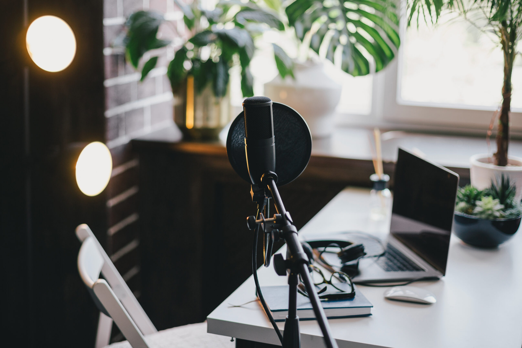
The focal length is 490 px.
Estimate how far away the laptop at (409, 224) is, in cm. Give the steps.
Opposite edges: (413, 153), (368, 282)
Real size: about 33.1 cm
Size in the image = sqrt((413 - 368)^2 + (282 - 153)^2) = 137 px
Distance from the camera = focal length * real size / size in the image = 490 * 33.1 / 137 = 118.4 cm
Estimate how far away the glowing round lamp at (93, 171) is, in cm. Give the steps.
Opposite edges: (93, 141), (93, 195)
Real size: about 14.1 cm
Size in the image = 195 - 141 = 54 px
Distance from the camera = focal length * real size / size in the image = 490 * 14.1 / 54 = 127.9 cm
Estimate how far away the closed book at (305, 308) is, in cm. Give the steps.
Opposite edges: (267, 304), (368, 301)
Real size: about 19.2 cm
Size in the image = sqrt((368 - 267)^2 + (304 - 301)^2) = 101 px
Distance from the camera = focal length * real size / size in the image = 490 * 19.2 / 101 = 93.1 cm
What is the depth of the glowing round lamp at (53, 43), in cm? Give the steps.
Opposite edges: (50, 15), (50, 71)
Real size: about 13.8 cm
Size in the image = 71 - 15 = 56 px
Distance from the camera = focal length * real size / size in the image = 490 * 13.8 / 56 = 120.8 cm
